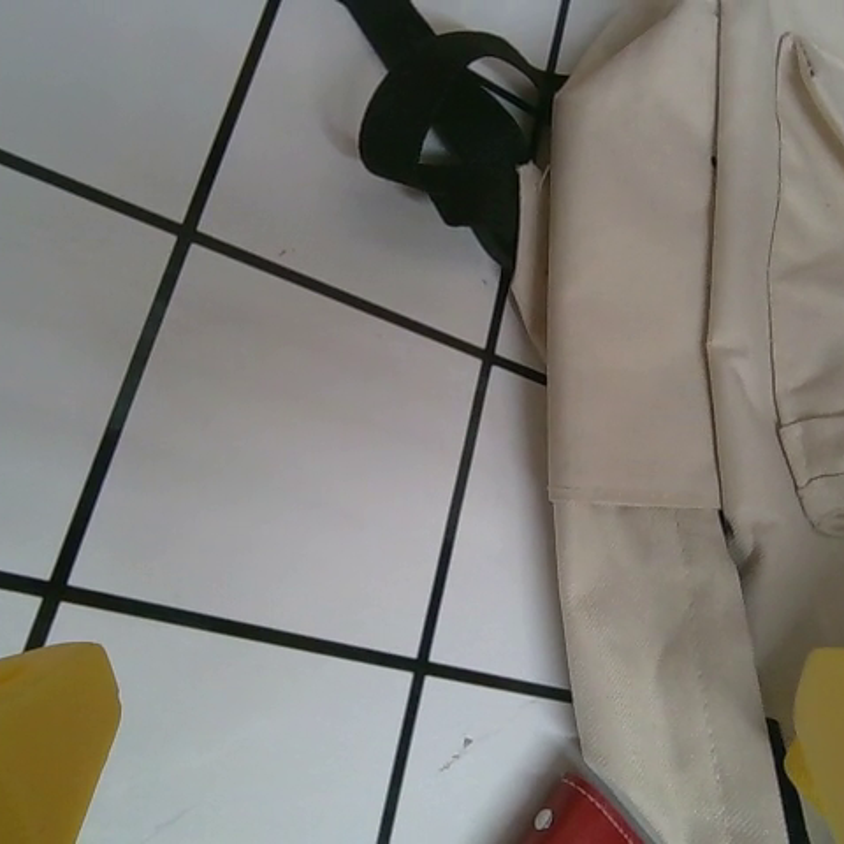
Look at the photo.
[request] What 3D move, in the hand's own frame, puts the fingertips on the black strap at (443,106)?
[reply] 0.4 centimetres left, 6.5 centimetres up, 18.5 centimetres forward
